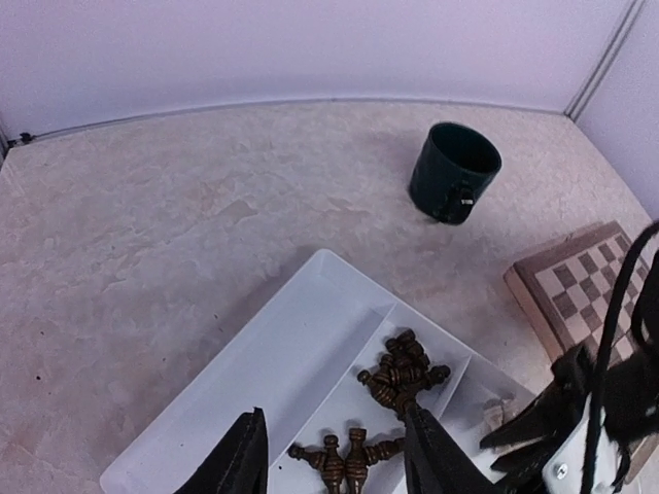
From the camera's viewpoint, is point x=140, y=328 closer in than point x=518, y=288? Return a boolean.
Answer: true
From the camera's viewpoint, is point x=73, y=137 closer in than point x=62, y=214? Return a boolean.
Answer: false
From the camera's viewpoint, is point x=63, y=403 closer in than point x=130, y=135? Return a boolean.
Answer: true
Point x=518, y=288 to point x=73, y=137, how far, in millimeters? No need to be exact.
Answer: My estimate is 592 millimetres.
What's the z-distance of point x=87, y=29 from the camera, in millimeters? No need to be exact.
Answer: Somewhere near 316 millimetres.
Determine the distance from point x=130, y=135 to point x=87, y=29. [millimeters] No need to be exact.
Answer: About 156 millimetres, straight-line.
